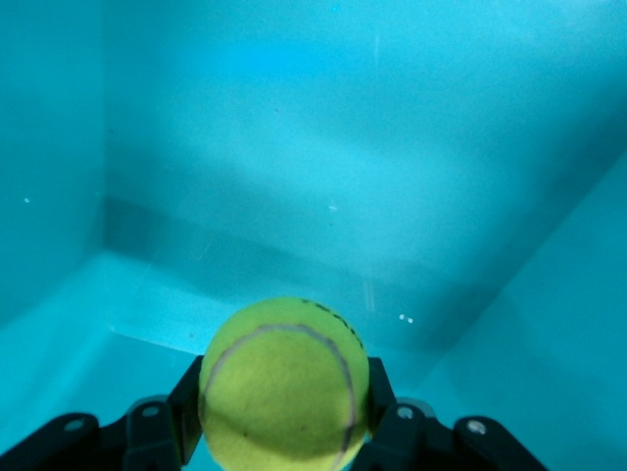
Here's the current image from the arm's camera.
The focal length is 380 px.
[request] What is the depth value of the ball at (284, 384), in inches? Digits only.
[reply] 5
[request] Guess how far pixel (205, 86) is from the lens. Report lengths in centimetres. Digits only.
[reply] 16
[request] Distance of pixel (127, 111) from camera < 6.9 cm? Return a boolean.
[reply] false
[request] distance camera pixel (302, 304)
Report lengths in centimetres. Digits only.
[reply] 14
